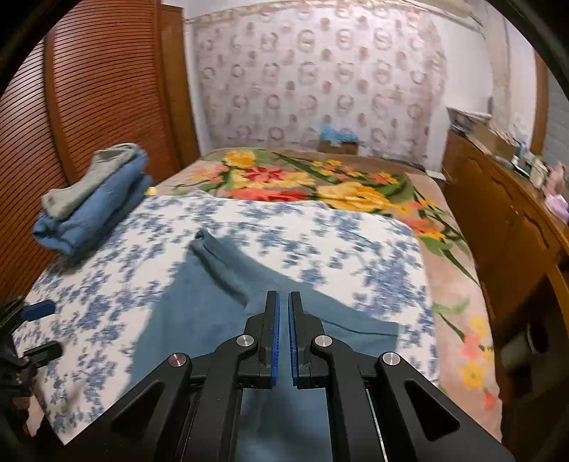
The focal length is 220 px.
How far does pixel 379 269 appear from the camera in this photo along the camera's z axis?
263mm

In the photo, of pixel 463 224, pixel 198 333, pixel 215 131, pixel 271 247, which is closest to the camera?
pixel 198 333

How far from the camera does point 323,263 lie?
277 mm

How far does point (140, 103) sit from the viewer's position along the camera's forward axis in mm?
804

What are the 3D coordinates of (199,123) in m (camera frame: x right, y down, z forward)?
(-0.808, -1.226, 1.905)

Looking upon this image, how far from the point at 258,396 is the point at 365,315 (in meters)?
0.132

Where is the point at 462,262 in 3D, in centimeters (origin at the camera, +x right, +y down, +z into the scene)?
(61.5, 5.5, 56.6)

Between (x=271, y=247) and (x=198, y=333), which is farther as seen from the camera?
(x=271, y=247)

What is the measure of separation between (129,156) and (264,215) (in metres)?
0.306

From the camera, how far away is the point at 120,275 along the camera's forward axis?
27.8cm

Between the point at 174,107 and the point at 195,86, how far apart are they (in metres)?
0.968

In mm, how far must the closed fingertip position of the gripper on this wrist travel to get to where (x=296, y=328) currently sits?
41

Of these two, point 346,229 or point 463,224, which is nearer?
point 346,229

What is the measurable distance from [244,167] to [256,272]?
1005 millimetres

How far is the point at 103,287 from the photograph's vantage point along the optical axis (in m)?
0.260

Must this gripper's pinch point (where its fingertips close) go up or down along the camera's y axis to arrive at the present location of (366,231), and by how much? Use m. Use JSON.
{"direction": "up", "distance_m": 0.058}

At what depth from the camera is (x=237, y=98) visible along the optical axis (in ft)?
5.605

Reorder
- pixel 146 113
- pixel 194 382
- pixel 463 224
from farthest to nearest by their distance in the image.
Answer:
pixel 463 224 > pixel 146 113 > pixel 194 382

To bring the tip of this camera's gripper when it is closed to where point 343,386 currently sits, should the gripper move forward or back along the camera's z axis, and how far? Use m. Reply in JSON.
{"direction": "back", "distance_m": 0.073}

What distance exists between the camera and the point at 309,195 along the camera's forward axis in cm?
90.1

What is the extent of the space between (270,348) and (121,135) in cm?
116.1

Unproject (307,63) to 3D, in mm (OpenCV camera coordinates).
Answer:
(226, -1496, 1369)

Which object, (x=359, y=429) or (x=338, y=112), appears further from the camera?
(x=338, y=112)

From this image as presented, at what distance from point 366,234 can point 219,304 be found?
0.225 metres

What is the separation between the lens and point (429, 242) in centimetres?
64.8

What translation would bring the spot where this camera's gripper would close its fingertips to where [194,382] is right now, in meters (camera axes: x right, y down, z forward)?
(-0.030, 0.010, -0.067)

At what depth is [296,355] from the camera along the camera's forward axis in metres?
0.076
